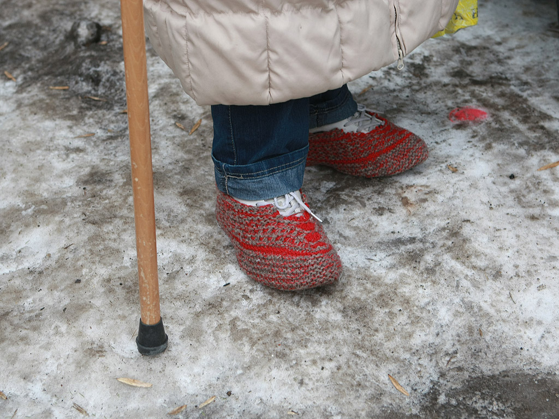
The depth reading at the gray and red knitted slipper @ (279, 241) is 4.0 feet.
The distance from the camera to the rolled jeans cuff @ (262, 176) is 3.9 feet.
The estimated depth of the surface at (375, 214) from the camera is 4.4 feet.
